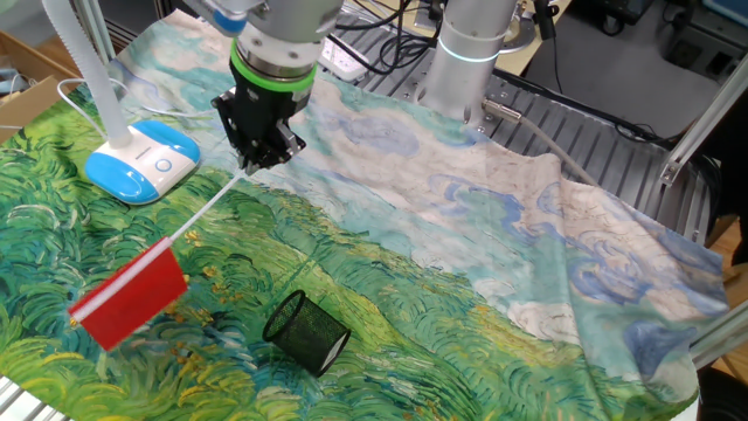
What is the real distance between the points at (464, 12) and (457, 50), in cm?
7.8
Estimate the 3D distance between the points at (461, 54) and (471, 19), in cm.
7.5
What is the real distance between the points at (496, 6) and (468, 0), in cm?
5.1
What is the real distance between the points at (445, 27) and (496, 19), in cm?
10.3
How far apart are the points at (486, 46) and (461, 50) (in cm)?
4.8
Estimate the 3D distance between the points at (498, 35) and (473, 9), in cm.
7.6
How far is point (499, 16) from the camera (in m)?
0.949
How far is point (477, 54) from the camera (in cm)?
100.7
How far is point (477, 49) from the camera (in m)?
0.998
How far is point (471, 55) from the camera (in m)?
1.009
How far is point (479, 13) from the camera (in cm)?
94.2
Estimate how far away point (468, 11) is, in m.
0.949
